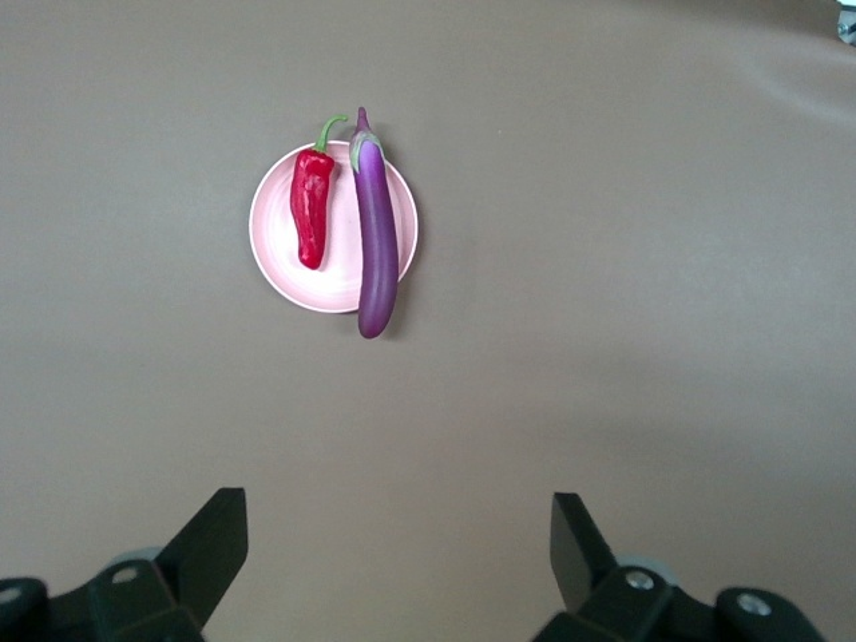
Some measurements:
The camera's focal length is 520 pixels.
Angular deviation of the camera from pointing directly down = 5 deg
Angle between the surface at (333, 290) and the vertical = 70 deg
